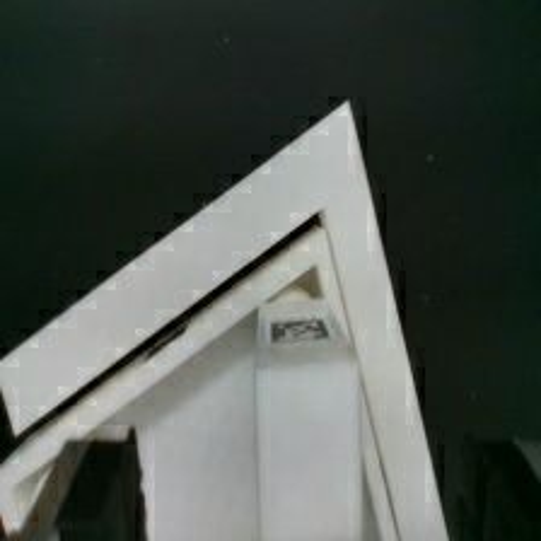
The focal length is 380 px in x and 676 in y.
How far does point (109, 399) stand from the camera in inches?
6.80

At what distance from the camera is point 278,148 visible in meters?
0.19

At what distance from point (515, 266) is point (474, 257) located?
22 millimetres

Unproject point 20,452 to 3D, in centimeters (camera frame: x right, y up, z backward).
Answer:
(-11.6, -4.8, -17.5)

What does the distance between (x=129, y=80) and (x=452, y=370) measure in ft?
0.61

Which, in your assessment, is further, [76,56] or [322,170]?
[76,56]

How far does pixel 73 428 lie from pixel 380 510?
5.55 inches

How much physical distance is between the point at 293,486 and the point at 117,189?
13.2 cm

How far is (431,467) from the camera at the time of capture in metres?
0.17

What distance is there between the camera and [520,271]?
0.653ft

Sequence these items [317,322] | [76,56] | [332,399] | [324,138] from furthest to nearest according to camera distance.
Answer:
[76,56], [324,138], [317,322], [332,399]

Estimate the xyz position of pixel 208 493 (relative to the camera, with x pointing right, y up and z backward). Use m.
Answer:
(-0.035, -0.067, -0.201)

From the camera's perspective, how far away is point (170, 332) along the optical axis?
176mm

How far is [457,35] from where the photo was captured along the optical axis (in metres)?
0.19

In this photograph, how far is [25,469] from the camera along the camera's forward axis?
0.17 m

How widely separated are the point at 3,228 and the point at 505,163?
0.26 meters

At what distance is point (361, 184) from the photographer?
168 mm

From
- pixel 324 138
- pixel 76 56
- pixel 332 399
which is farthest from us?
pixel 76 56

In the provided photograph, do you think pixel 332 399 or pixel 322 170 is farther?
pixel 322 170

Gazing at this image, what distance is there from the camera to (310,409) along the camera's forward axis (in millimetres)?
109

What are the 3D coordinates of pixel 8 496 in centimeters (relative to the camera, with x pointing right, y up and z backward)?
(-12.1, -5.9, -17.3)

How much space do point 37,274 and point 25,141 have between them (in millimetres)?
38

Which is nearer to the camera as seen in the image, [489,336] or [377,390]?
[377,390]
